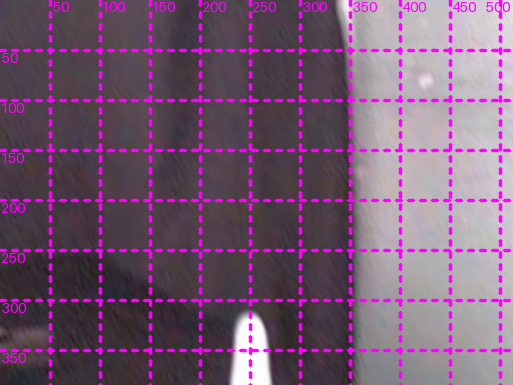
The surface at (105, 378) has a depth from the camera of 59 cm.
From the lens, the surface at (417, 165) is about 86 cm away.
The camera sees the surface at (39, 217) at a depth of 85 cm.
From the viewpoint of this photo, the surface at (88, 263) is 85 cm away.
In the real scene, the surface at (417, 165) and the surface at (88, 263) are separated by 38 cm, point to point.
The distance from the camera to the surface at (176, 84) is 85 cm.
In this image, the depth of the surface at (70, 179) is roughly 85 cm.
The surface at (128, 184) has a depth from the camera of 87 cm.
